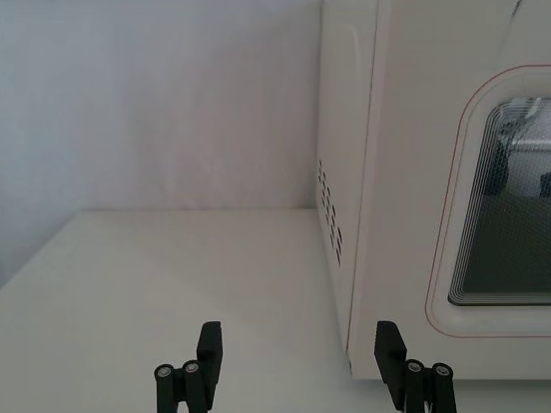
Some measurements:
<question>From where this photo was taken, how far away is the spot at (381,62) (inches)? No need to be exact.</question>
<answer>7</answer>
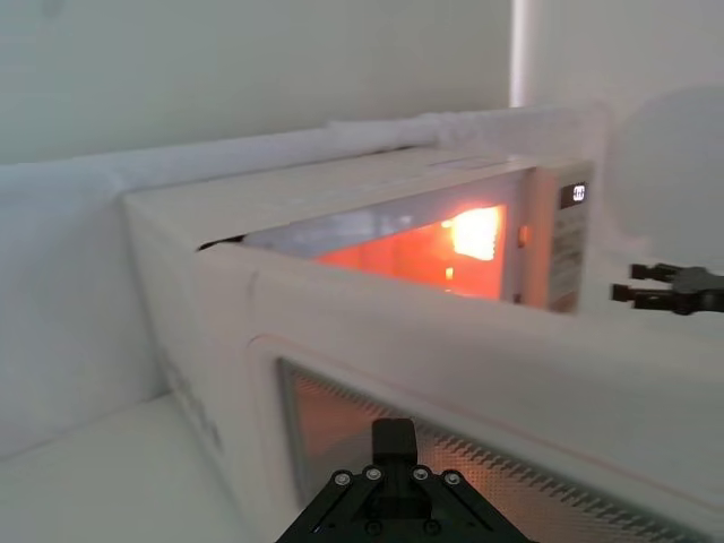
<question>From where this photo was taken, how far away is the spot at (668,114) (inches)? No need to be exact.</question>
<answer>38</answer>
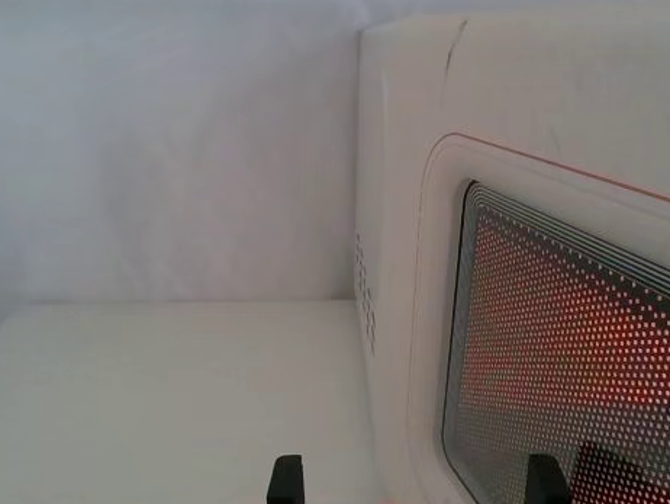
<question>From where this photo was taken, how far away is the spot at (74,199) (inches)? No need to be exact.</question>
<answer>21</answer>
